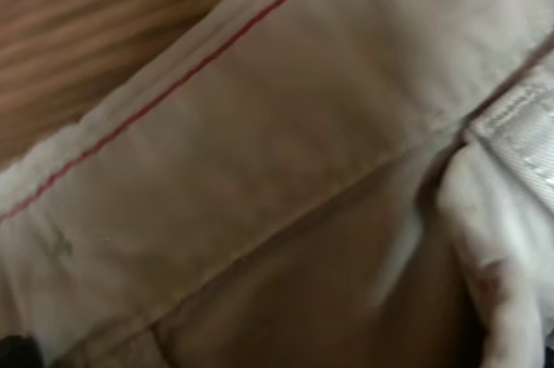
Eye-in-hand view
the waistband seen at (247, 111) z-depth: 3.7 inches
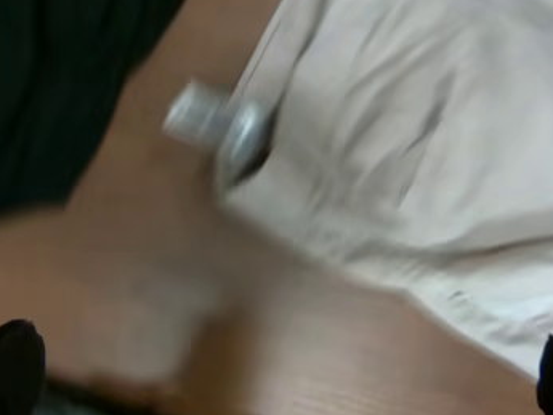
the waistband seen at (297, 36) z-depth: 15.0 inches
